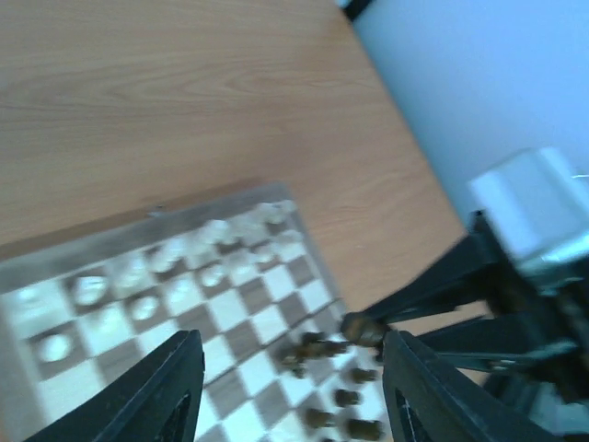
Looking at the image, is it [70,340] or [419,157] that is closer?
[70,340]

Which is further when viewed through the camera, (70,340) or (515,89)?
(515,89)

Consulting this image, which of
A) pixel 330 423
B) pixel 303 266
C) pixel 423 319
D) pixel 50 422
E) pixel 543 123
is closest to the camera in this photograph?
pixel 50 422

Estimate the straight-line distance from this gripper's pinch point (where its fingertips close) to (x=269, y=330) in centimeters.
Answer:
24.2

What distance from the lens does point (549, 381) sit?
0.181 meters

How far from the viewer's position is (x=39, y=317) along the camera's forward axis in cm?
23.8

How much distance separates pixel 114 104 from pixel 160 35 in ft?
0.407

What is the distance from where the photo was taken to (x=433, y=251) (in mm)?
563

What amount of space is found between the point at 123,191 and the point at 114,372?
15.7 centimetres

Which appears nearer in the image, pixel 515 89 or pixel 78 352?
pixel 78 352

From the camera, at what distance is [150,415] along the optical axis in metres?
0.063

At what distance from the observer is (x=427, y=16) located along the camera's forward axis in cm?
65.6

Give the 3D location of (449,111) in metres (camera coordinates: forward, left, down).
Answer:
(0.677, -0.300, -0.210)

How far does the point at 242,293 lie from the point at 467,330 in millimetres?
204

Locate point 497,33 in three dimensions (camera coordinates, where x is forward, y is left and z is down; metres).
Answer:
(0.589, -0.341, -0.313)

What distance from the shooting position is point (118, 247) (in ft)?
0.929

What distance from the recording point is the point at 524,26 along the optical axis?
0.562 metres

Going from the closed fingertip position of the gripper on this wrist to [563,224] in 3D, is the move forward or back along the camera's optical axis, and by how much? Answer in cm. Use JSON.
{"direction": "forward", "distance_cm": 1.8}

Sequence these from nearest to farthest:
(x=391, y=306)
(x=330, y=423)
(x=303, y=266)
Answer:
(x=391, y=306), (x=330, y=423), (x=303, y=266)

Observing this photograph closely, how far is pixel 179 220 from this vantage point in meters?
0.321

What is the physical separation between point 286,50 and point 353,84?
138mm

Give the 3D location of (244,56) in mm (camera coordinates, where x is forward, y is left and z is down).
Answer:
(488, 64, -226)

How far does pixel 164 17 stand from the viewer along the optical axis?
43.3 cm

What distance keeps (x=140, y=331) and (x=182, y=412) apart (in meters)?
0.210

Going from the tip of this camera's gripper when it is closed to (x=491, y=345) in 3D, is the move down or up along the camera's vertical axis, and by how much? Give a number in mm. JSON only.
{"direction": "down", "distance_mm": 21}

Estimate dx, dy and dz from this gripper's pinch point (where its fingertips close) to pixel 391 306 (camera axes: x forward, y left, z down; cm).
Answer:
(10.0, -5.4, 1.1)

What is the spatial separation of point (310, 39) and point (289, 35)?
0.047 meters
